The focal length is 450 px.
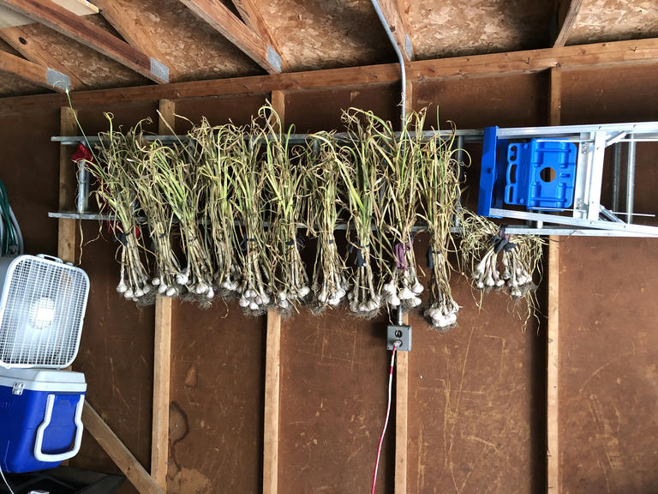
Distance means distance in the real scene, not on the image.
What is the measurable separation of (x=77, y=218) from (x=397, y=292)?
156 cm

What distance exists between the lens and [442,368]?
204cm

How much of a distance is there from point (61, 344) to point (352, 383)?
1414 mm

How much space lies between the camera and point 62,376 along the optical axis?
2.07m

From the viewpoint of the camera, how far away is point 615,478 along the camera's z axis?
6.10 feet

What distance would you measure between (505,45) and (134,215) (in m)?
1.80

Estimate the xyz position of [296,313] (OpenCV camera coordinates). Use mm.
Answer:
(-160, 322, 2191)

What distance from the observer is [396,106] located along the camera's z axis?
2.06 meters

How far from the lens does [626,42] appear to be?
70.3 inches

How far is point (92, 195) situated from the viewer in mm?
2352

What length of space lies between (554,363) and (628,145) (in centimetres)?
92

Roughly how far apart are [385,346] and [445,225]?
2.24 feet

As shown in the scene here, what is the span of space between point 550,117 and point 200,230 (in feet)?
5.17

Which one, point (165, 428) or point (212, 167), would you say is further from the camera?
point (165, 428)

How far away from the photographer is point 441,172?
167cm

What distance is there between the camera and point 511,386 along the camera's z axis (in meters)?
1.97

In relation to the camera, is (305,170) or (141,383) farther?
(141,383)

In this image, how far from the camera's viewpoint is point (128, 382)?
7.84 ft

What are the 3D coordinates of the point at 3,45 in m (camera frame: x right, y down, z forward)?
(-1.70, -1.05, 2.37)

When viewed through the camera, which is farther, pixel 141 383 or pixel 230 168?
pixel 141 383

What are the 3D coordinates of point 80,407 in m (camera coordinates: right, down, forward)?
(-1.19, 0.77, 2.15)
